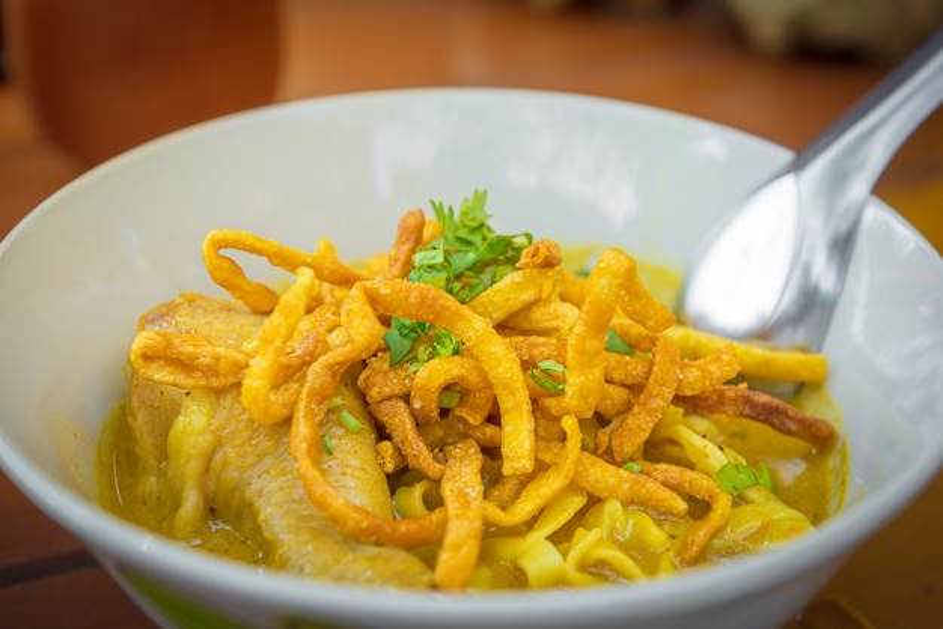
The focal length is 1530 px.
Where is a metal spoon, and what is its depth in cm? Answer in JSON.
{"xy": [808, 220], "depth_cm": 28.6}
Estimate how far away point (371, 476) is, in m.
0.231
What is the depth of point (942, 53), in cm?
28.1
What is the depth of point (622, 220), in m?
0.312
